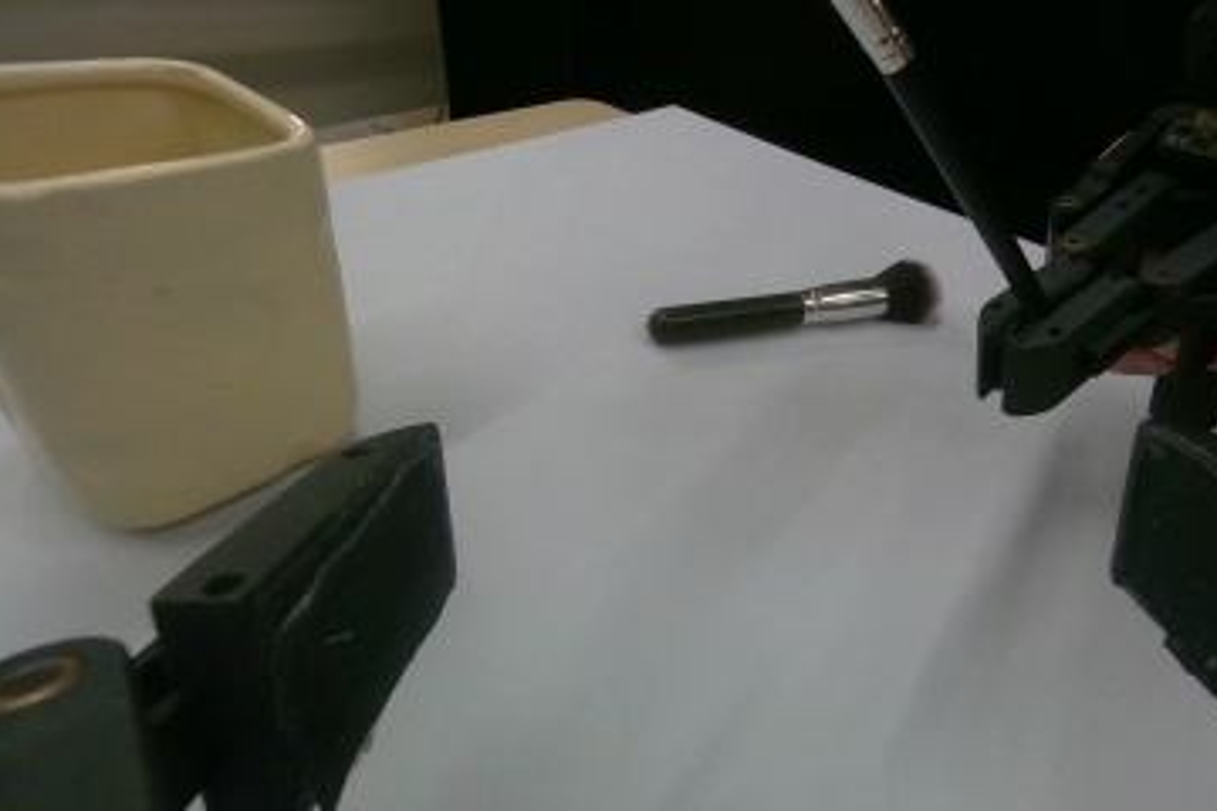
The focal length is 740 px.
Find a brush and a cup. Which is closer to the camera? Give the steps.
Brush: pixel (894, 295), depth ≈ 38.0 cm
Cup: pixel (170, 353), depth ≈ 18.6 cm
Depths: 18.6 < 38.0
Closer: cup
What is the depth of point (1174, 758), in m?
0.212
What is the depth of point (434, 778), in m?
0.175
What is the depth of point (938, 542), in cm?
26.7
